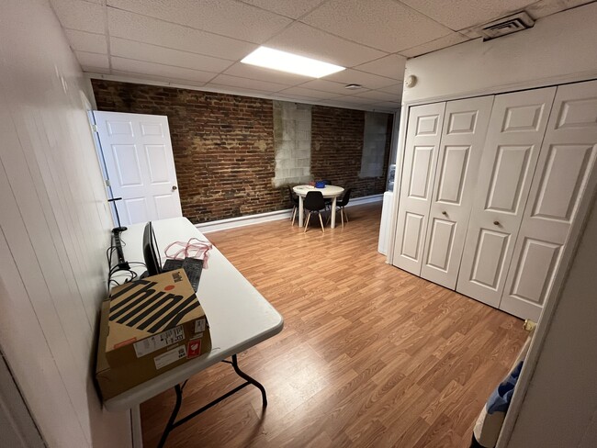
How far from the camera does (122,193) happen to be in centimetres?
345

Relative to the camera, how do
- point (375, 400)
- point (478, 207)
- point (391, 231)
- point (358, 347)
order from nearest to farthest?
point (375, 400)
point (358, 347)
point (478, 207)
point (391, 231)

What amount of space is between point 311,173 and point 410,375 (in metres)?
4.73

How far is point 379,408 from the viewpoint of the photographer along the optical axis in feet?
5.00

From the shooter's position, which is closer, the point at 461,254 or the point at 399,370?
the point at 399,370

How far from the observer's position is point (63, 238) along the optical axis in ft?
2.68

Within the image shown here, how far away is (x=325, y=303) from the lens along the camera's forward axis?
8.36 ft

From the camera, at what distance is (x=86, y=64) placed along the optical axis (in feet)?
9.43

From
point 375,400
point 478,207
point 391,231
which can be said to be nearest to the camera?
point 375,400

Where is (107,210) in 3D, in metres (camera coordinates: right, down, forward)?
(-1.96, -0.14, 2.47)

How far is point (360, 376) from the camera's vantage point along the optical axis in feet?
5.68

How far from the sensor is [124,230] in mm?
2236

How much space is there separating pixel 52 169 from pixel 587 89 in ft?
10.5

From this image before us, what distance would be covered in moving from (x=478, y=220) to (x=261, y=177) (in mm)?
3858

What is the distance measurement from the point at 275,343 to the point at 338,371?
0.55m

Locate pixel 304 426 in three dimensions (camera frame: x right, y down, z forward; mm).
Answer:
(35, 1202, 1434)

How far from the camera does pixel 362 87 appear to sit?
13.0 feet

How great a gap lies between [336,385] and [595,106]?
8.84 ft

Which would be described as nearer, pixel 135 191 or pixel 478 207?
pixel 478 207

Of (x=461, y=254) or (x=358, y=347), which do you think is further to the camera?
(x=461, y=254)

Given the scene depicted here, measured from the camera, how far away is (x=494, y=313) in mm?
2396

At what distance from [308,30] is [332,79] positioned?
1.59m

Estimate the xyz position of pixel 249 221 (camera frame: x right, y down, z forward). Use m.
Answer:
(-1.05, -0.05, 5.15)
